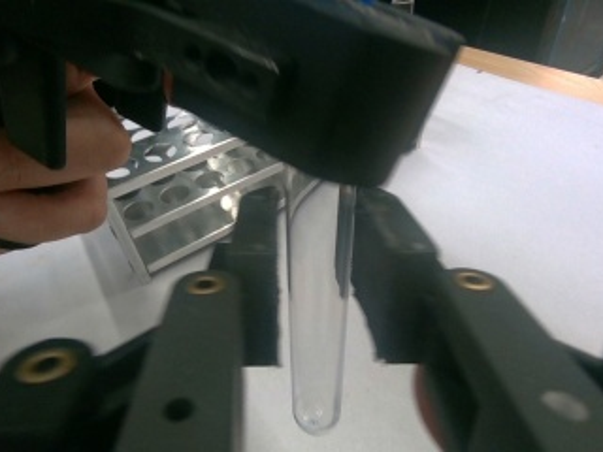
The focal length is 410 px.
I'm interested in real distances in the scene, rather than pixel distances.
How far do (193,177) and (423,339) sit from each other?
0.209m

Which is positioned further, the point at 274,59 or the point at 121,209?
the point at 121,209

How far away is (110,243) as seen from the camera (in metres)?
0.285

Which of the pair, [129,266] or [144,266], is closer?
[144,266]

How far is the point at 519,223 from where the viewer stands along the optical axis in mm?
268

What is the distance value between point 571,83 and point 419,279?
19.35 inches

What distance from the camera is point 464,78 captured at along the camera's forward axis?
437 millimetres

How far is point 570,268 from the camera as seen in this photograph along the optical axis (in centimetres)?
23.8

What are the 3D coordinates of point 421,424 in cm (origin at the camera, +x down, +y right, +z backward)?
(8.7, 5.2, -18.0)

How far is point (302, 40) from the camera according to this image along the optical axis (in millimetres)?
58

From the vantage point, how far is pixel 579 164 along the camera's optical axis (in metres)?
0.308

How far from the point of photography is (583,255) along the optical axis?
24.4 centimetres

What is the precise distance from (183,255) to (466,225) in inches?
7.23

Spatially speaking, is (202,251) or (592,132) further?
(592,132)

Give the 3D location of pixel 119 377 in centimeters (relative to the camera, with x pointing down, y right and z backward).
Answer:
(2.3, -2.8, -6.2)

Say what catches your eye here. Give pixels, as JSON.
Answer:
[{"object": "tube", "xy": [317, 304]}]

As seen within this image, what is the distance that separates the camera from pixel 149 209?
24.2 centimetres
